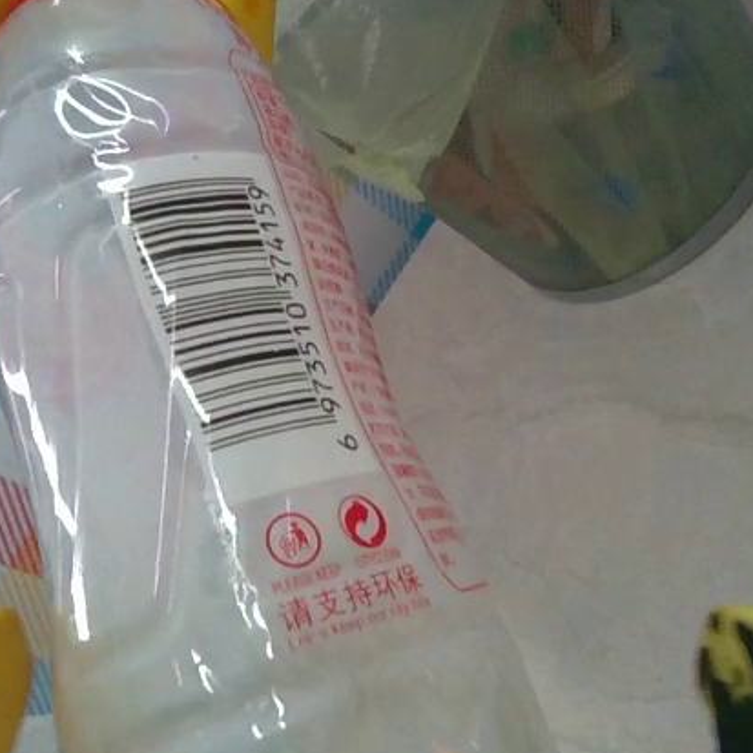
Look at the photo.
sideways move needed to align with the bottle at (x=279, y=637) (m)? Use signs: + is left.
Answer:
+0.009
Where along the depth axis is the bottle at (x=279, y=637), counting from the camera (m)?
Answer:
0.079
